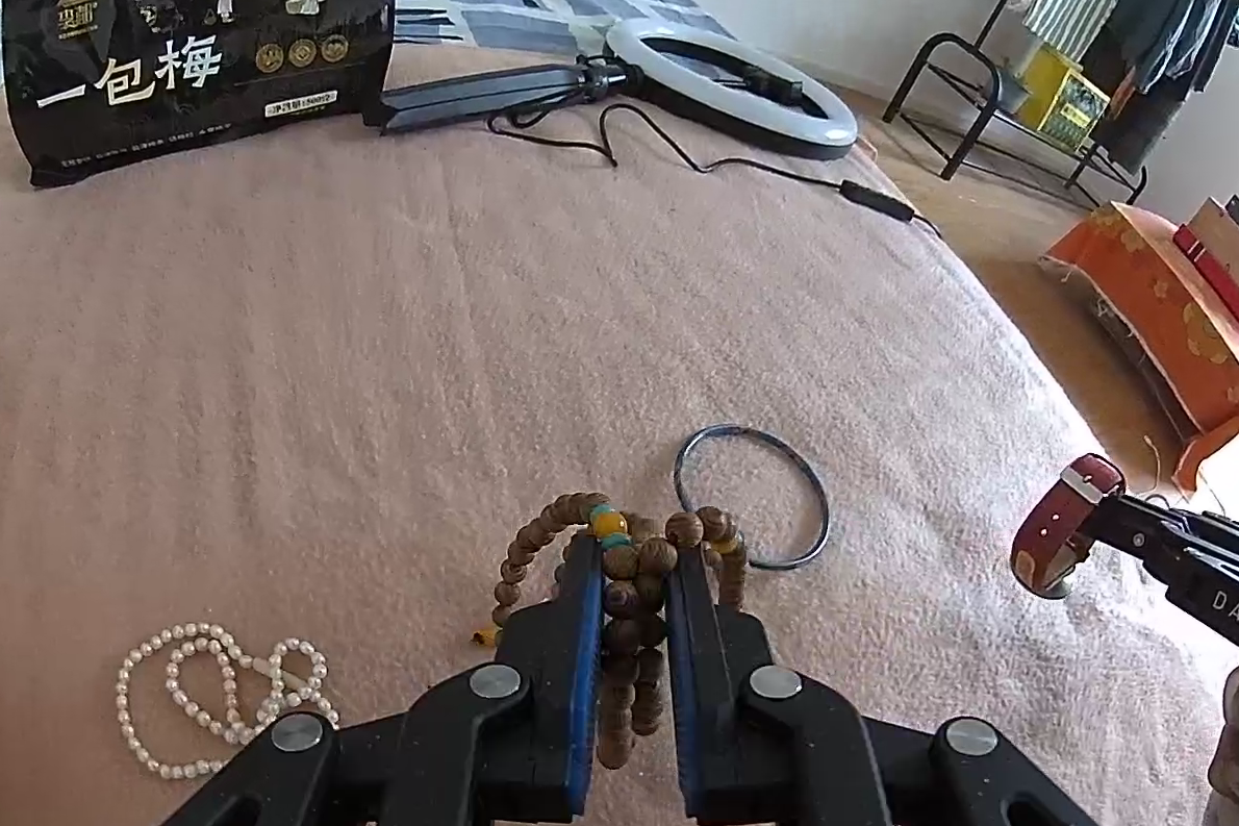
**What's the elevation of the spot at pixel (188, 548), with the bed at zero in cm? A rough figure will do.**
0

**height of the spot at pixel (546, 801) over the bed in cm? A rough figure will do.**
12

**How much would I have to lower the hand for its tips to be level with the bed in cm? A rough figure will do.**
8

